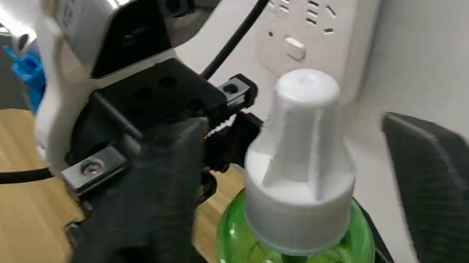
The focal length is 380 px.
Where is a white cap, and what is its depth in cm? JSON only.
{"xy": [299, 186], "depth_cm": 8.7}
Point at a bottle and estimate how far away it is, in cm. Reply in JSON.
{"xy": [295, 241], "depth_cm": 9.0}
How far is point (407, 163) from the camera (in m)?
0.09
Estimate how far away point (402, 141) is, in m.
0.09
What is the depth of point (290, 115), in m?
0.08
